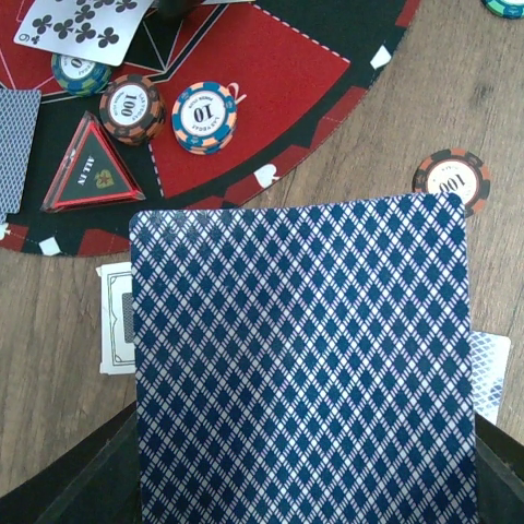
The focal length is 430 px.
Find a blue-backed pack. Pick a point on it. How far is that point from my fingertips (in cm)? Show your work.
Where the fingertips would meet: at (297, 421), depth ≈ 9.5 cm
Blue-backed pack: at (301, 361), depth ≈ 7.2 cm
Forward = object depth - fingertip depth = 7.2 - 9.5 = -2.3 cm
Right of the fingertips ≈ 0.1 cm
Down from the fingertips ≈ -1.8 cm
Distance = √(forward² + right² + down²) = √((-2.3)² + 0.1² + (-1.8)²) = 2.9 cm
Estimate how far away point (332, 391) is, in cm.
7.1
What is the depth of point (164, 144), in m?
0.269
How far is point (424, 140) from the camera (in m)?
0.240
